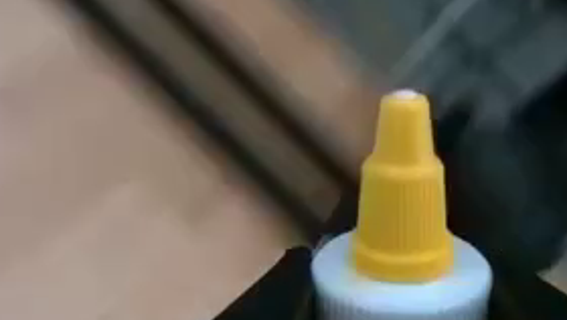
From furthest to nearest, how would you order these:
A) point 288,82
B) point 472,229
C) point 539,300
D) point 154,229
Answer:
point 288,82 > point 154,229 > point 472,229 > point 539,300

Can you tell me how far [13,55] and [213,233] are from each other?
165mm

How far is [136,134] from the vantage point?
1.402ft

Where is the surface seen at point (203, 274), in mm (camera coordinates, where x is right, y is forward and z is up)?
(-47, 396, -68)

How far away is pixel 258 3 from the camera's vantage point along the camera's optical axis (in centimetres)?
55.9

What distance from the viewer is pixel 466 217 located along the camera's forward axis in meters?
0.355

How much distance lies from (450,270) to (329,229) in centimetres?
34.0

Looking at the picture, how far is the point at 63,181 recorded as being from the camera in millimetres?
386

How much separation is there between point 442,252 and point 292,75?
447mm

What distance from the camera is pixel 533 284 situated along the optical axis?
0.089 meters

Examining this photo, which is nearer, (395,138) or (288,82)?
(395,138)

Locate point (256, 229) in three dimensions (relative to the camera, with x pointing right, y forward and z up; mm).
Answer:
(-17, 432, -46)

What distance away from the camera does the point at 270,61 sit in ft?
1.725

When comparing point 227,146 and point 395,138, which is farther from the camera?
point 227,146

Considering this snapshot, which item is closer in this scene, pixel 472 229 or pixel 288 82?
pixel 472 229

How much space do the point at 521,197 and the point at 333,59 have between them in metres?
0.263

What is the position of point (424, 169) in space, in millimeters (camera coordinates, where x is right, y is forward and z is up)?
(19, 89, -1)

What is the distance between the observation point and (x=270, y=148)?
0.468m

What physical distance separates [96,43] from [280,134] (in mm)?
140

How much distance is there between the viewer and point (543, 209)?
34.3cm

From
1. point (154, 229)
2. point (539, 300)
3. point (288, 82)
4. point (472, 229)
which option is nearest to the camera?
point (539, 300)

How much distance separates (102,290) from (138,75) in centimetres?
15.7

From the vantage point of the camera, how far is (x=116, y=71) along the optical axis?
44.8 centimetres
